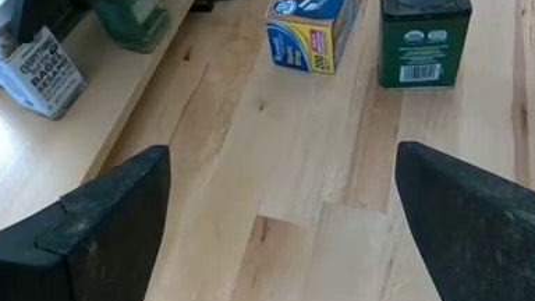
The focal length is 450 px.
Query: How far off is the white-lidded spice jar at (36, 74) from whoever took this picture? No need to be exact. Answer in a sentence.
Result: The white-lidded spice jar at (36, 74) lies at roughly 34cm from the camera.
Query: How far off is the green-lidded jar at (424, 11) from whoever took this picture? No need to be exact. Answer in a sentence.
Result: The green-lidded jar at (424, 11) lies at roughly 30cm from the camera.
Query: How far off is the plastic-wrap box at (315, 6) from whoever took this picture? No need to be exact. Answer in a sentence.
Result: The plastic-wrap box lies at roughly 36cm from the camera.
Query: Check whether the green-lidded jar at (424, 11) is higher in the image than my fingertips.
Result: Yes.
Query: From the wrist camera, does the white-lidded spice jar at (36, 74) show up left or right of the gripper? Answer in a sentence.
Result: Measured against the claw, the white-lidded spice jar at (36, 74) lies left.
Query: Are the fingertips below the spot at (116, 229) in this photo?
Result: No.
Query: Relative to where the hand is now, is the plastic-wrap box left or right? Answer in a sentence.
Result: To bring the tool in line with the plastic-wrap box, nudge it right.
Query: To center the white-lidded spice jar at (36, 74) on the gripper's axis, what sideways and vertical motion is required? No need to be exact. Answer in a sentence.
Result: Aligning the claw with the white-lidded spice jar at (36, 74) in the gripper's frame takes 16cm left and 5cm down.
